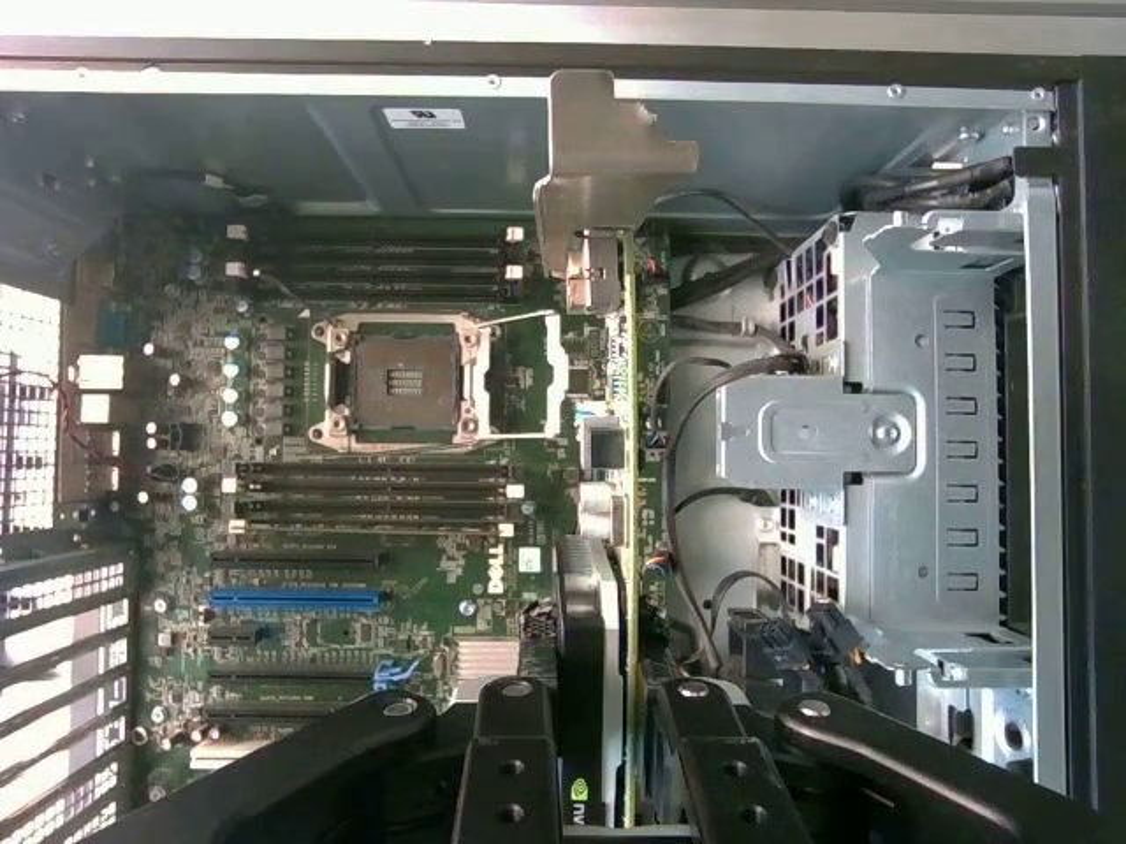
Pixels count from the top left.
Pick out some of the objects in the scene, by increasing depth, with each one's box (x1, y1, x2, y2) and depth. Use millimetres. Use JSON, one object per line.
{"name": "black cable", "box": [662, 353, 806, 675], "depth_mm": 319}
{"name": "black RAM slot", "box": [211, 549, 389, 568], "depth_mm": 365}
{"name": "black RAM slot", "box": [202, 702, 347, 724], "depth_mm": 367}
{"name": "blue PCIe slot", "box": [209, 587, 385, 612], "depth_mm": 368}
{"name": "black RAM slot", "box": [208, 663, 373, 684], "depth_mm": 368}
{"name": "black RAM slot", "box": [245, 477, 501, 499], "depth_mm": 369}
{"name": "black RAM slot", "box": [236, 461, 512, 485], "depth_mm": 371}
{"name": "green motherboard", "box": [99, 218, 669, 800], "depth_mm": 373}
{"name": "CPU socket", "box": [308, 311, 568, 454], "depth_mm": 374}
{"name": "black RAM slot", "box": [259, 255, 505, 278], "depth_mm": 377}
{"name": "black cable", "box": [674, 487, 778, 513], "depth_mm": 384}
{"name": "black cable", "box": [670, 253, 779, 311], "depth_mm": 391}

